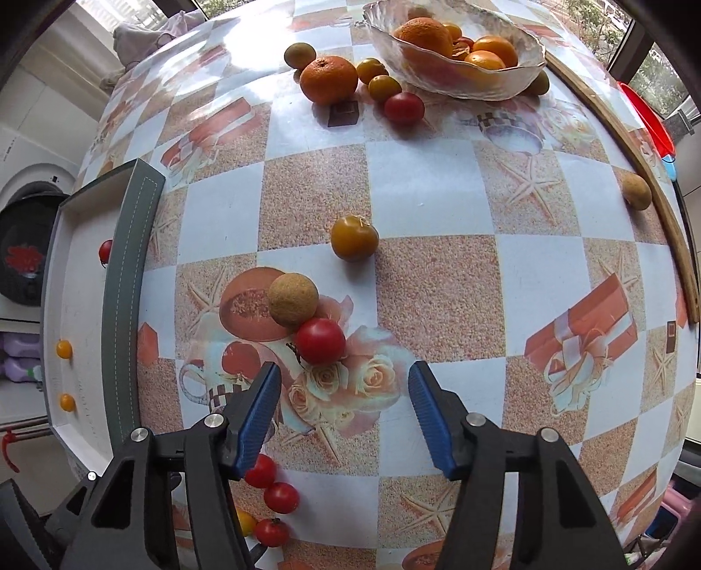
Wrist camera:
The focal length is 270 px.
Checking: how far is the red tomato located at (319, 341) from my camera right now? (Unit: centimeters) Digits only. 11.6
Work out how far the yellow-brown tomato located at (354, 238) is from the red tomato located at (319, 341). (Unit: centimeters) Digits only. 4.8
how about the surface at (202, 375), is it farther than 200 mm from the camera No.
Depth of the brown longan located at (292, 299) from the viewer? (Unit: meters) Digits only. 0.118
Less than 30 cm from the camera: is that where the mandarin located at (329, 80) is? Yes.
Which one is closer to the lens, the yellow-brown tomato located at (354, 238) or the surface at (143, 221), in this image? yellow-brown tomato located at (354, 238)
